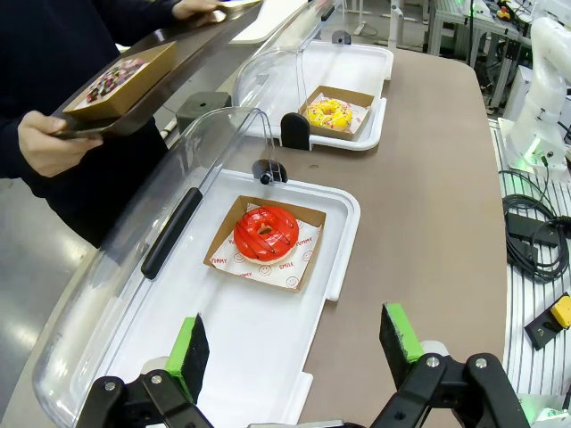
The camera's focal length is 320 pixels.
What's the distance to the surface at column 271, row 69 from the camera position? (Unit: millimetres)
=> The camera is 521 millimetres from the surface at column 271, row 69.
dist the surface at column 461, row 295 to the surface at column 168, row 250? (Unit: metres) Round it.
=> roughly 0.39 metres
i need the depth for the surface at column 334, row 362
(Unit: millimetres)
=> Its depth is about 372 millimetres.
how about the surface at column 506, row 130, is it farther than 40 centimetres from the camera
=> Yes
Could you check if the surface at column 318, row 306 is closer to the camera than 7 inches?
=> No
